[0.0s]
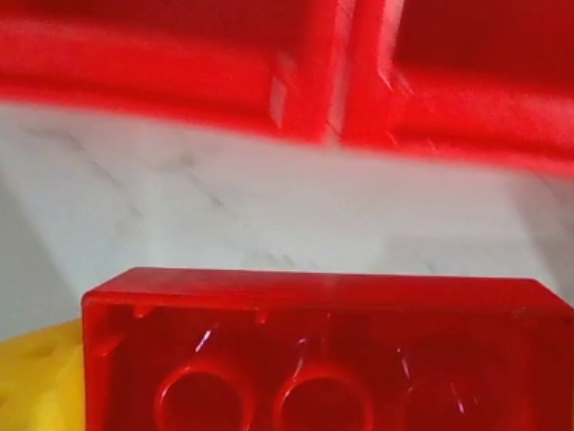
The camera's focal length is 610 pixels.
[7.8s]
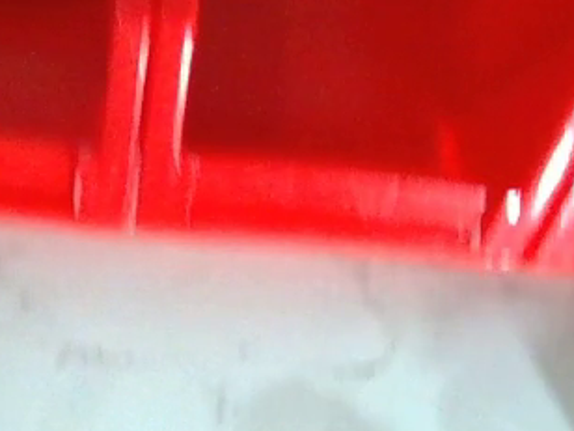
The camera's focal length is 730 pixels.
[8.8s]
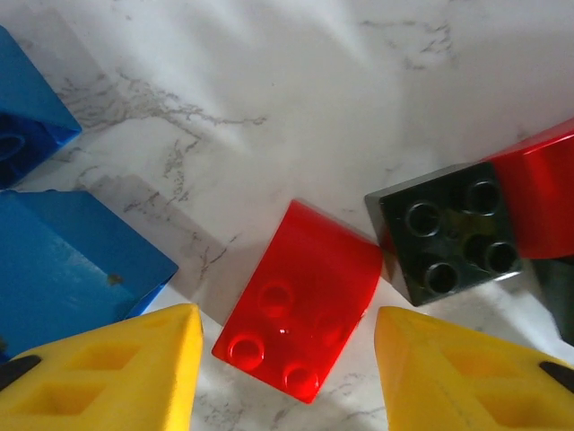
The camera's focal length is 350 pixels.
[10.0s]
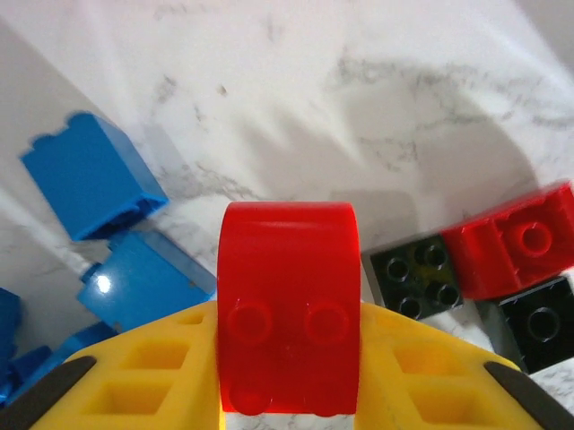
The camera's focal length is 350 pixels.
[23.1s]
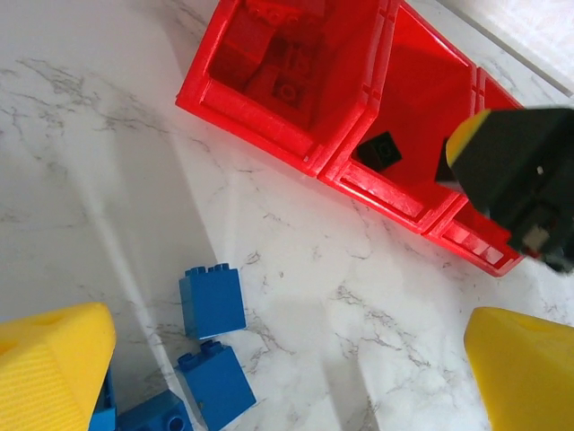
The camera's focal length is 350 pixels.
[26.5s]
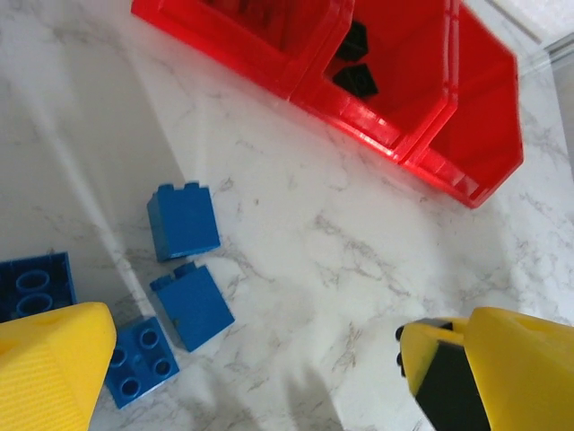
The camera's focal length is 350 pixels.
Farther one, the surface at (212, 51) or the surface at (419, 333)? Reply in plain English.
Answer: The surface at (212, 51) is more distant.
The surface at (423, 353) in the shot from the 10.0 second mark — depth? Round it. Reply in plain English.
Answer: That's 0.07 m.
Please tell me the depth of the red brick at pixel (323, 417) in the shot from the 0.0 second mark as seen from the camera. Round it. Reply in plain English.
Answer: 0.08 m or so.
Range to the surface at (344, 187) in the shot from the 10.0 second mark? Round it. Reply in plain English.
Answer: Its depth is about 0.16 m.
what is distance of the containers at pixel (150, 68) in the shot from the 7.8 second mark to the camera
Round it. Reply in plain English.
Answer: The containers at pixel (150, 68) in the shot from the 7.8 second mark sits about 0.18 m away.
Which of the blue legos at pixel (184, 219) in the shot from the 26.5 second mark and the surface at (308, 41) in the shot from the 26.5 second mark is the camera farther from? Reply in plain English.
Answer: The farther one is the surface at (308, 41) in the shot from the 26.5 second mark.
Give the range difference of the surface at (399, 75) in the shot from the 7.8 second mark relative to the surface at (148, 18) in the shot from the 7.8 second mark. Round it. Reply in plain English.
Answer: Around 0.10 m, I think.
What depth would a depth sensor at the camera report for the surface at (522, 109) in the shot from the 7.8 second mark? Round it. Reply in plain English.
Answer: The camera is 0.23 m from the surface at (522, 109) in the shot from the 7.8 second mark.
